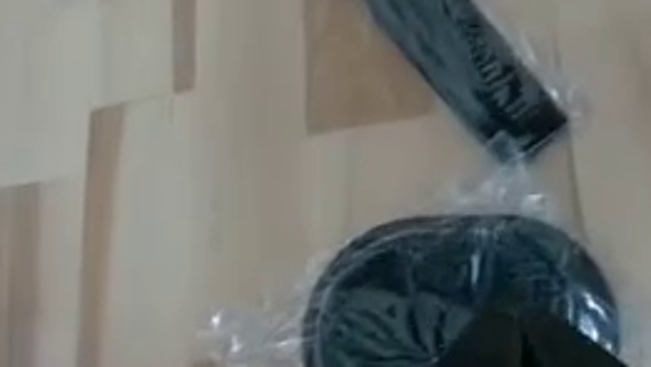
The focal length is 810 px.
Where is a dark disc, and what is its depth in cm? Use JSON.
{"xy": [435, 268], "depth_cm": 25.1}
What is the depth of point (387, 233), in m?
0.26
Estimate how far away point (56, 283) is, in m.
0.29
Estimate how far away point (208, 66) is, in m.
0.30
